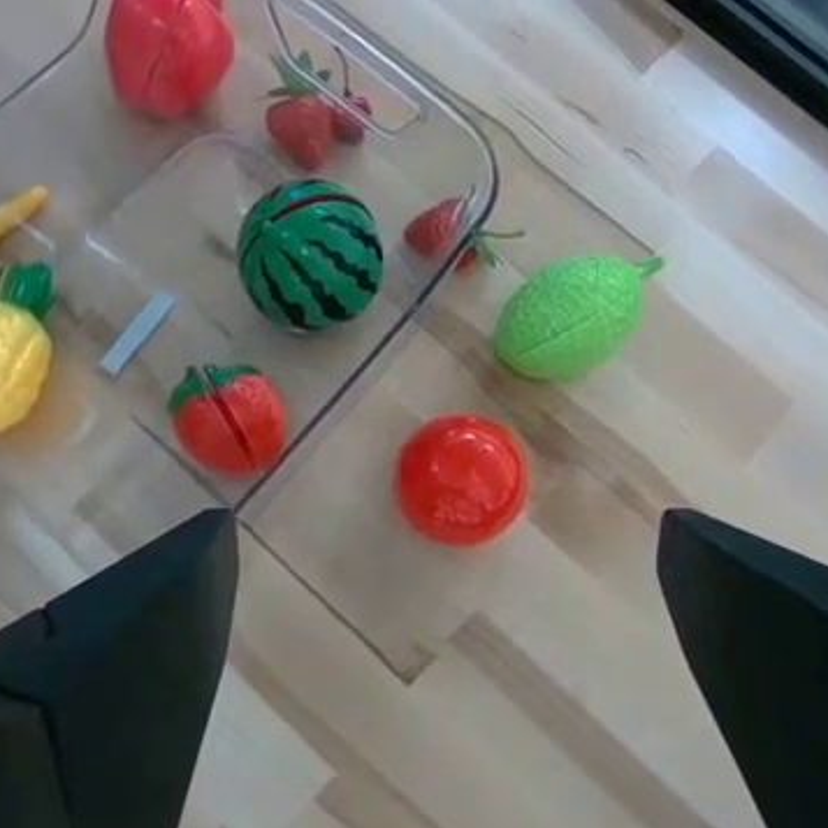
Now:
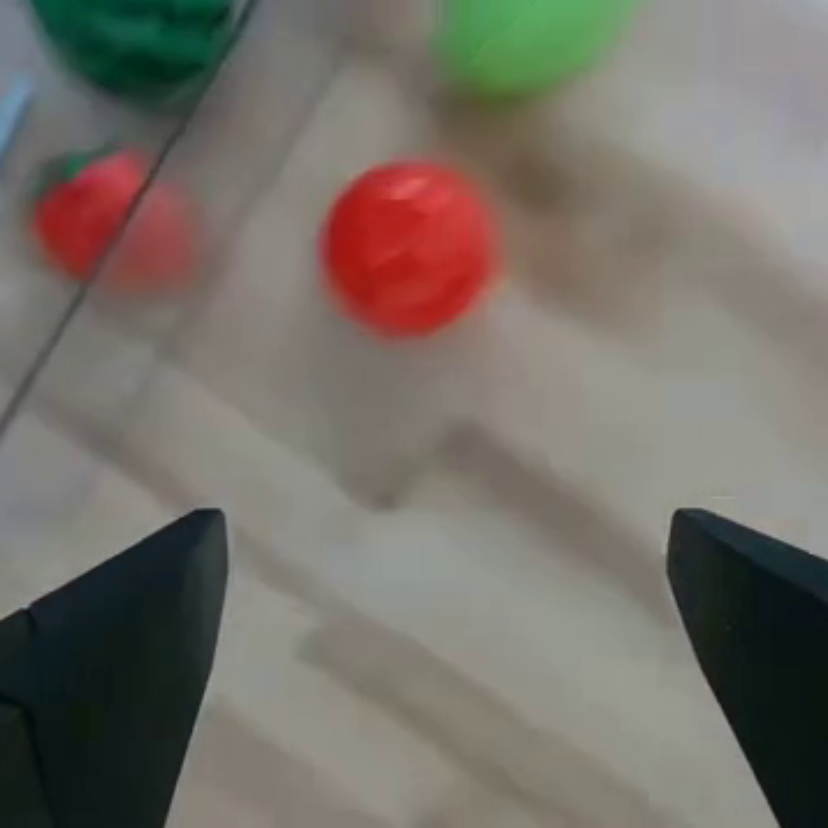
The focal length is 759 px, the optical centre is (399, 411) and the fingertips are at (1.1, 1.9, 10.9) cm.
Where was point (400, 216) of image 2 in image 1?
[462, 456]
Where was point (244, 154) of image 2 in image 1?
[336, 385]
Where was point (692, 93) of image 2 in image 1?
[661, 402]
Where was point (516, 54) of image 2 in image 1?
[555, 355]
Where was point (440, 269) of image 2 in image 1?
[485, 501]
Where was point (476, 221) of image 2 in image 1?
[514, 470]
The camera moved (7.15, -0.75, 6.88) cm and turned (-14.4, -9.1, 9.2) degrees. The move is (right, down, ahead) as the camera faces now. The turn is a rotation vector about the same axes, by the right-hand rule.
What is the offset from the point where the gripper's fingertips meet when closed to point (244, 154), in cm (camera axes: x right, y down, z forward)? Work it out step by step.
Same point in image 1: (336, 385)
Lens distortion: small
With the camera's turn undone = (336, 385) rotated by (14.4, 9.1, -9.2) degrees = (438, 190)
Parallax in x = 438 - 244 = 194 px
Pixels from centre = 438 - 399 = 39 px
Depth = (focal length * move right - pixels from centre * move ahead) / parallax = (759 * 7.15 - 39 * 6.88) / 194 = (5426.85 - 268.32) / 194 = 5158.53 / 194 = 26.6 cm
Right of the camera = (x - centre x) * depth / focal length = (244 - 399) * 26.6 / 759 = -5.4 cm
Down from the camera = (y - centre y) * depth / focal length = (154 - 411) * 26.6 / 759 = -9.0 cm
Offset = (right, down, depth) - fingertips = (-5.4, -9.0, 26.6) - (1.1, 1.9, 10.9) = (-6.5, -10.9, 15.7) cm
Would the fingertips close on that exact spot? no
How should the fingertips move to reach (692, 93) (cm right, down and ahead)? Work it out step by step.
Same point in image 1: (661, 402)
Lens distortion: small
With the camera's turn undone = (661, 402) rotated by (14.4, 9.1, -9.2) degrees = (799, 141)
Parallax in x = 799 - 692 = 107 px
Pixels from centre = 799 - 399 = 400 px
Depth = (focal length * move right - pixels from centre * move ahead) / parallax = (759 * 7.15 - 400 * 6.88) / 107 = (5426.85 - 2752) / 107 = 2674.85 / 107 = 25.0 cm
Right of the camera = (x - centre x) * depth / focal length = (692 - 399) * 25.0 / 759 = 9.7 cm
Down from the camera = (y - centre y) * depth / focal length = (93 - 411) * 25.0 / 759 = -10.5 cm
Offset = (right, down, depth) - fingertips = (9.7, -10.5, 25.0) - (1.1, 1.9, 10.9) = (8.6, -12.4, 14.1) cm
Would the fingertips close on that exact spot? no
